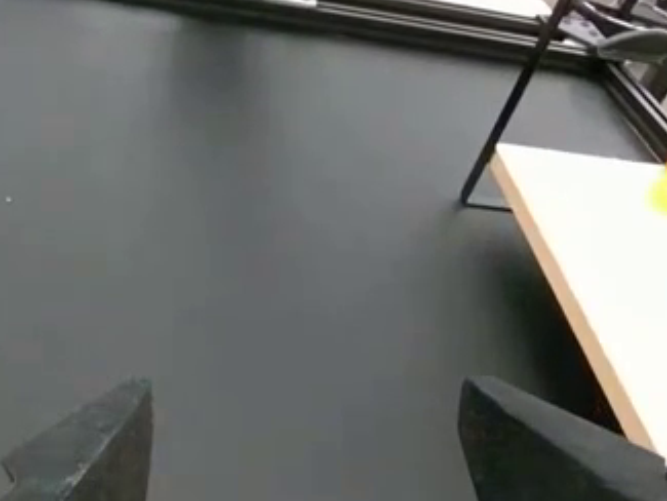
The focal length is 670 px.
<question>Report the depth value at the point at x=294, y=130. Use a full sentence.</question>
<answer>Looking through the camera, the point at x=294, y=130 is about 46.9 centimeters away.</answer>
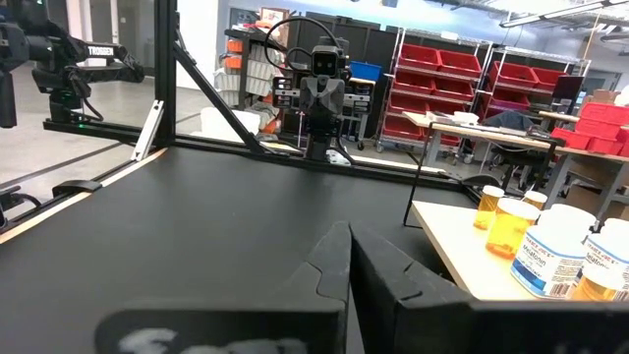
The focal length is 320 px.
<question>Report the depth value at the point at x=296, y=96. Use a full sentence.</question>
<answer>Looking through the camera, the point at x=296, y=96 is about 59.0 centimeters away.</answer>
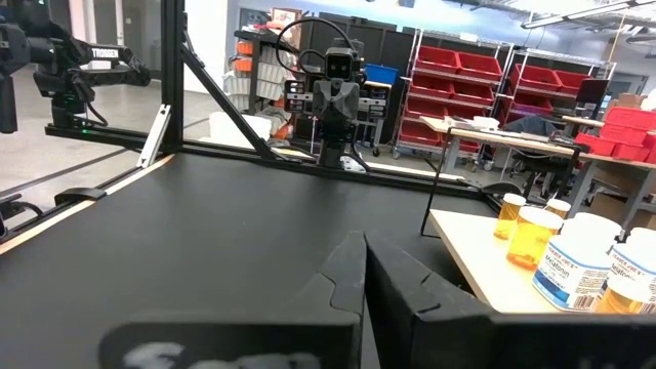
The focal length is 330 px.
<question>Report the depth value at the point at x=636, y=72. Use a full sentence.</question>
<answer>Looking through the camera, the point at x=636, y=72 is about 421.3 centimeters away.</answer>
